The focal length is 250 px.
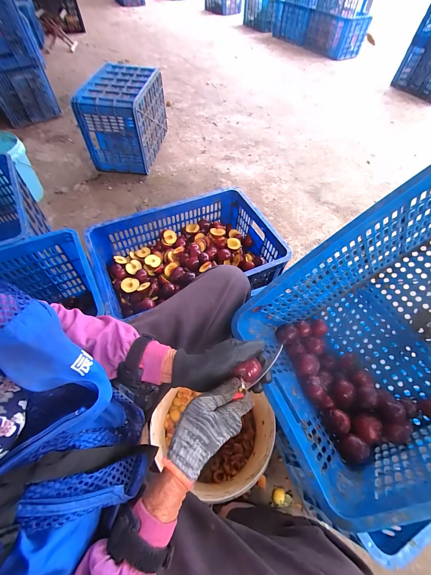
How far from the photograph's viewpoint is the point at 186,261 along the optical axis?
825 millimetres

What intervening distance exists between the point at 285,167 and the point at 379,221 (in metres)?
1.227

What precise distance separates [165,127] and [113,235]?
1225 millimetres

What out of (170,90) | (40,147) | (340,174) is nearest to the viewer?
(340,174)

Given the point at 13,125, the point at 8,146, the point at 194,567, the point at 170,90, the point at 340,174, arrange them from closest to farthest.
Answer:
the point at 194,567 → the point at 8,146 → the point at 340,174 → the point at 13,125 → the point at 170,90

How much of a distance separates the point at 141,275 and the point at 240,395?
0.574m

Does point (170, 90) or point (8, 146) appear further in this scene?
point (170, 90)

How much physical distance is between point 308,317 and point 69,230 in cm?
75.2

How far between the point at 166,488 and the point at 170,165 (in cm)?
156.5

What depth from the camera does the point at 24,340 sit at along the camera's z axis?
10.32 inches

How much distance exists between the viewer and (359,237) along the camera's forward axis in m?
0.475

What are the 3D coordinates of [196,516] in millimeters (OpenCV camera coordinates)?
(-27, 326, 354)

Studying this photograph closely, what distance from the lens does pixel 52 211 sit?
4.117ft

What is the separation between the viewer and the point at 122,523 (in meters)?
0.269

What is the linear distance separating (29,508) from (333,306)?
27.49 inches

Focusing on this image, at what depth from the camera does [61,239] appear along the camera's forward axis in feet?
2.503

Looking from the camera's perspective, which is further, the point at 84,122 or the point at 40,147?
the point at 40,147

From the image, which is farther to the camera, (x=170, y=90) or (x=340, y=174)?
(x=170, y=90)

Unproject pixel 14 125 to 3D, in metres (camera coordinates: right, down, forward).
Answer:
(-1.430, -1.156, 1.772)

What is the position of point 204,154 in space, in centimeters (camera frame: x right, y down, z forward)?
(-7.3, -84.3, 157.6)

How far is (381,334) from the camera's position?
63.4cm

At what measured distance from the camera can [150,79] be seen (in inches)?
51.64

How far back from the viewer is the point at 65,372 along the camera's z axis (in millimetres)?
287
